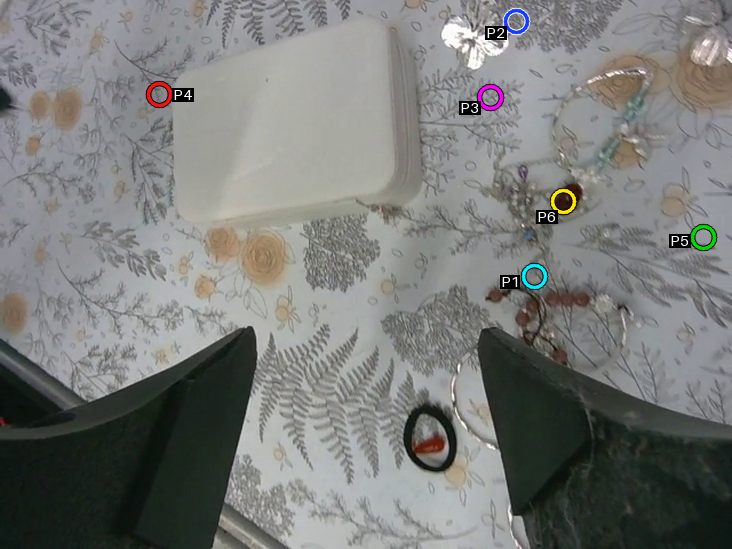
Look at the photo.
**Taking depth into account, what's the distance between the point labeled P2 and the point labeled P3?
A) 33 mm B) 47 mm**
B)

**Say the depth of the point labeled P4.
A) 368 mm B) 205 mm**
A)

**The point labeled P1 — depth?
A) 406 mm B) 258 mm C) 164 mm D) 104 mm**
B)

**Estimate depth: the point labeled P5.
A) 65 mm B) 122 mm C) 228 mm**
C)

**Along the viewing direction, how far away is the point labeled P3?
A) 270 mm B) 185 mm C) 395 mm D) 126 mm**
A)

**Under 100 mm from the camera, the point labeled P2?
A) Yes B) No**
B)

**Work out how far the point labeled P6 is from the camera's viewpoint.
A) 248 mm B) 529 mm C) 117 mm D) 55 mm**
A)

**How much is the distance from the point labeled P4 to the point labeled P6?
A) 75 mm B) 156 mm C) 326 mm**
C)

